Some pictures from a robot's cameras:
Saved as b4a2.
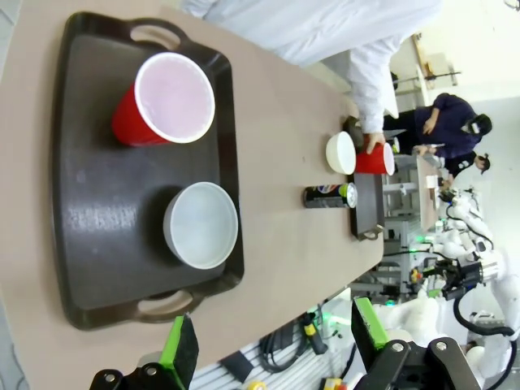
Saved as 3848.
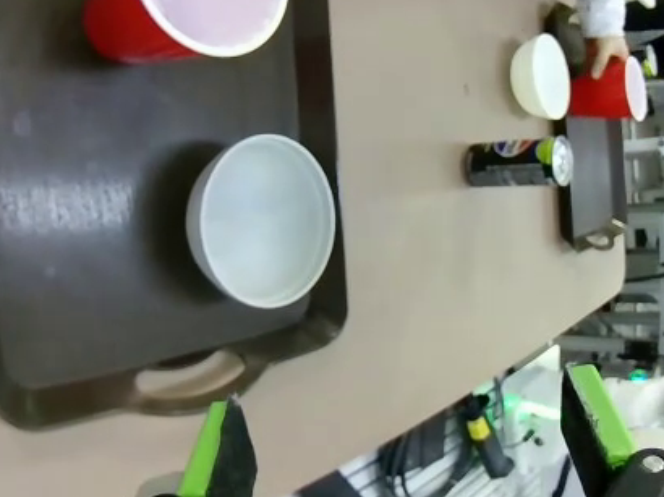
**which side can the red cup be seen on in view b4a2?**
right

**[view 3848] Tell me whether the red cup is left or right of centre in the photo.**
right

